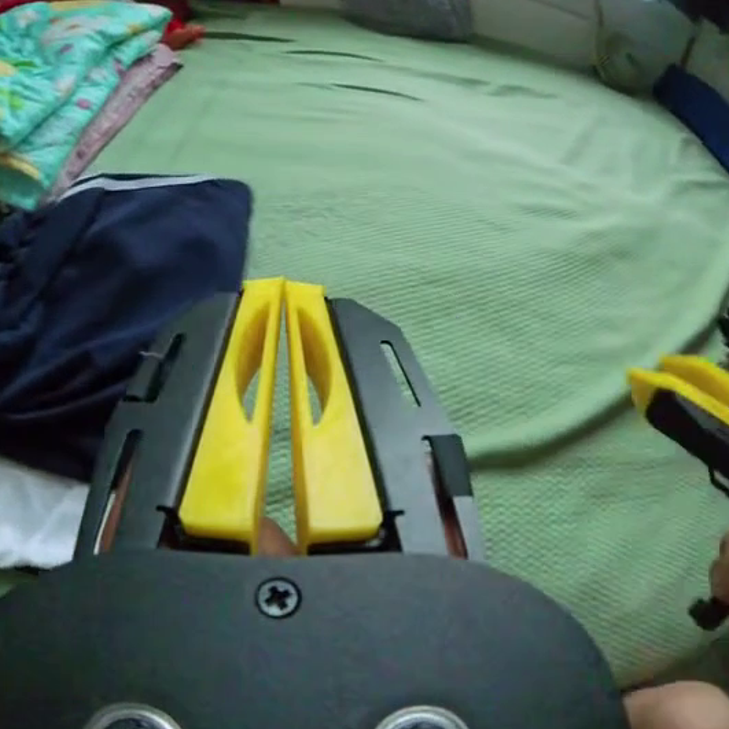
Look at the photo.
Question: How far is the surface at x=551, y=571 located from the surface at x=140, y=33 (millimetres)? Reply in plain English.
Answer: The segment joining the surface at x=551, y=571 and the surface at x=140, y=33 has a length of 1049 mm.

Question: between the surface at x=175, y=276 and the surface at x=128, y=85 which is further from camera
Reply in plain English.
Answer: Comparing how far the surface at x=175, y=276 and the surface at x=128, y=85 are from the camera, the farther is the surface at x=128, y=85.

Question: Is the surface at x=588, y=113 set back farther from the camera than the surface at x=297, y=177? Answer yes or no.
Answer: yes

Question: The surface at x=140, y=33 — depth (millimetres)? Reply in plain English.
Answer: From where the picture was taken, the surface at x=140, y=33 is about 487 mm away.

